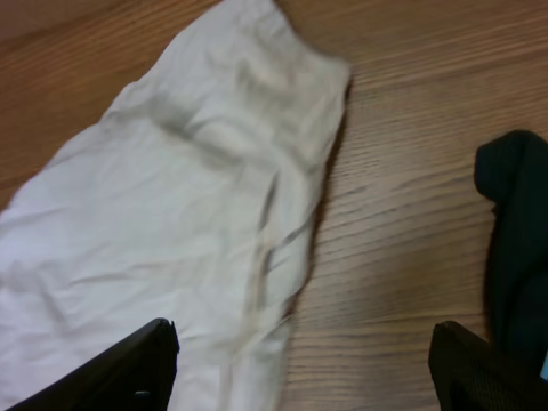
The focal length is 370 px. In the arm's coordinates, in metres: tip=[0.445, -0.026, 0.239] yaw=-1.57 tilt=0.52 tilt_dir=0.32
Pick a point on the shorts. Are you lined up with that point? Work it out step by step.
Shorts: at (169, 228)
Spot straight below the gripper: (351, 259)
Gap right in the image: about -0.175 m
Gap up in the image: about 0.027 m
Image right, in the arm's axes = (cos(yaw), sin(yaw)) = (cos(-1.57), sin(-1.57)) = (0.001, -1.000)
Image up, in the arm's axes = (-sin(yaw), cos(yaw)) = (1.000, 0.001)
Move = gap right * image right + gap up * image up = -0.175 * (0.001, -1.000) + 0.027 * (1.000, 0.001) = (0.027, 0.175) m
Goal = tip + move = (0.445, -0.026) + (0.027, 0.175) = (0.472, 0.149) m
Length of the move = sqrt(0.027^2 + 0.175^2) = 0.177 m
Lined up (within 0.02 m)? 0.177 >= 0.02, so no
